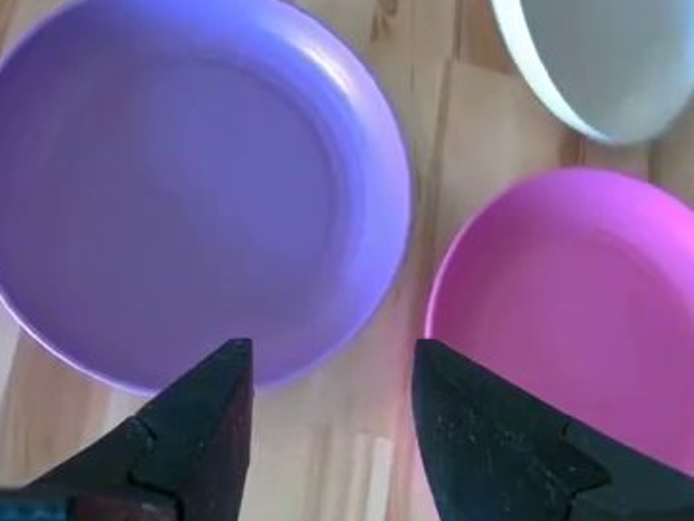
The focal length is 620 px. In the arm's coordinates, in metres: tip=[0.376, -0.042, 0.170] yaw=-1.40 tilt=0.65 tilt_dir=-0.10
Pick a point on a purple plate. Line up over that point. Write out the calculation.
Purple plate: pixel (188, 181)
Going straight down, the gripper lands at: (229, 408)
Error right in the image ≈ -0.022 m
Error up in the image ≈ 0.106 m
Image right, in the arm's axes = (cos(yaw), sin(yaw)) = (cos(-1.40), sin(-1.40)) = (0.170, -0.985)
Image up, in the arm's axes = (-sin(yaw), cos(yaw)) = (0.985, 0.170)
Move = error right × image right + error up × image up = -0.022 × (0.170, -0.985) + 0.106 × (0.985, 0.170) = (0.101, 0.040) m
Goal = tip + move = (0.376, -0.042) + (0.101, 0.040) = (0.477, -0.002) m
Length of the move = √(0.101² + 0.040²) = 0.109 m
Lined up before the move (within 0.02 m)? 0.109 ≥ 0.02, so no
